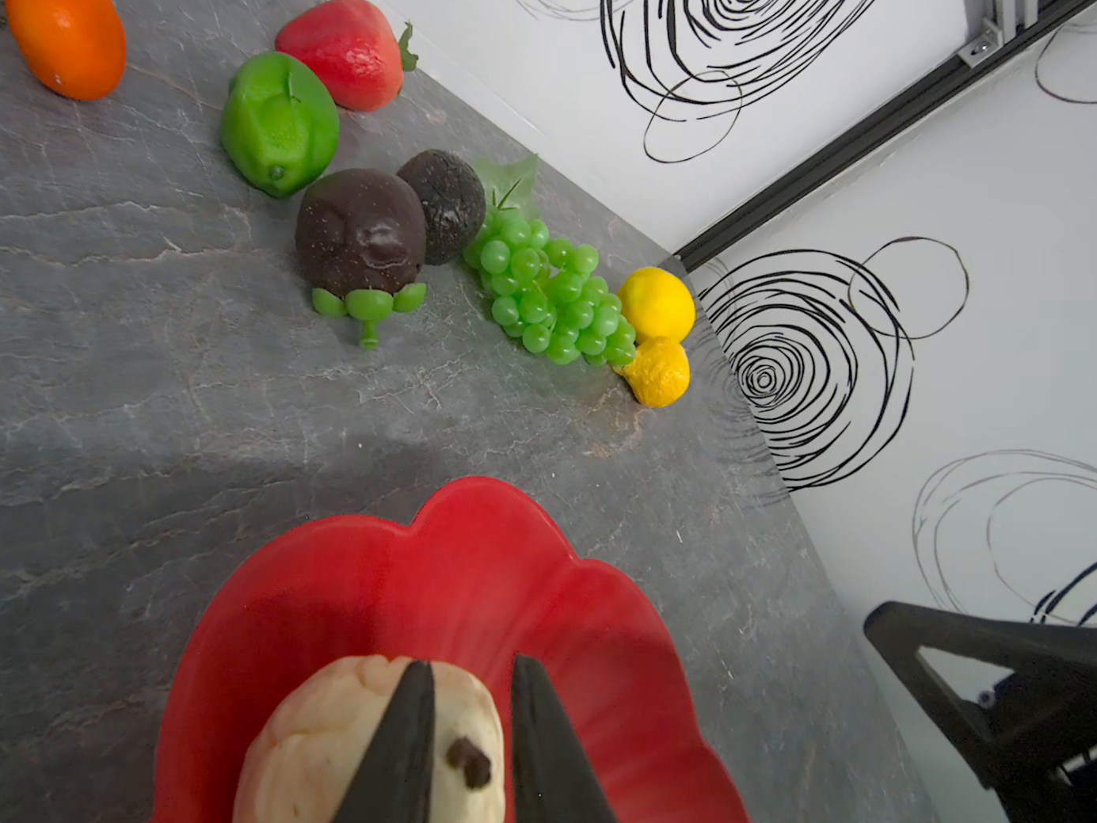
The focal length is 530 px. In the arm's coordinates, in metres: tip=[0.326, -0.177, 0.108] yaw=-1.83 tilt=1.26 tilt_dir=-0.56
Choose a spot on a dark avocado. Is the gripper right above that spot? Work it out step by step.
Dark avocado: pixel (441, 177)
Where the gripper would land: (338, 719)
Gap right in the picture ≈ 0.025 m
Gap up in the picture ≈ 0.238 m
Picture right, in the arm's axes = (cos(yaw), sin(yaw)) = (cos(-1.83), sin(-1.83)) = (-0.256, -0.967)
Picture up, in the arm's axes = (-sin(yaw), cos(yaw)) = (0.967, -0.256)
Move = gap right × picture right + gap up × picture up = 0.025 × (-0.256, -0.967) + 0.238 × (0.967, -0.256) = (0.224, -0.085) m
Goal = tip + move = (0.326, -0.177) + (0.224, -0.085) = (0.550, -0.262) m
Length of the move = √(0.224² + (-0.085)²) = 0.240 m
Lined up (within 0.02 m)? 0.240 ≥ 0.02, so no
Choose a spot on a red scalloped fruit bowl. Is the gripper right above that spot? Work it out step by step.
Red scalloped fruit bowl: pixel (467, 589)
Where the gripper would land: (338, 719)
Gap right in the picture ≈ 0.067 m
Gap up in the picture ≈ 0.050 m
Picture right, in the arm's axes = (cos(yaw), sin(yaw)) = (cos(-1.83), sin(-1.83)) = (-0.256, -0.967)
Picture up, in the arm's axes = (-sin(yaw), cos(yaw)) = (0.967, -0.256)
Move = gap right × picture right + gap up × picture up = 0.067 × (-0.256, -0.967) + 0.050 × (0.967, -0.256) = (0.031, -0.078) m
Goal = tip + move = (0.326, -0.177) + (0.031, -0.078) = (0.357, -0.255) m
Length of the move = √(0.031² + (-0.078)²) = 0.084 m
Lined up (within 0.02 m)? 0.084 ≥ 0.02, so no
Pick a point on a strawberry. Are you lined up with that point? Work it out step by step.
Strawberry: pixel (340, 38)
Where the gripper would land: (338, 719)
Gap right in the picture ≈ -0.042 m
Gap up in the picture ≈ 0.320 m
Picture right, in the arm's axes = (cos(yaw), sin(yaw)) = (cos(-1.83), sin(-1.83)) = (-0.256, -0.967)
Picture up, in the arm's axes = (-sin(yaw), cos(yaw)) = (0.967, -0.256)
Move = gap right × picture right + gap up × picture up = -0.042 × (-0.256, -0.967) + 0.320 × (0.967, -0.256) = (0.320, -0.041) m
Goal = tip + move = (0.326, -0.177) + (0.320, -0.041) = (0.646, -0.218) m
Length of the move = √(0.320² + (-0.041)²) = 0.323 m
Lined up (within 0.02 m)? 0.323 ≥ 0.02, so no
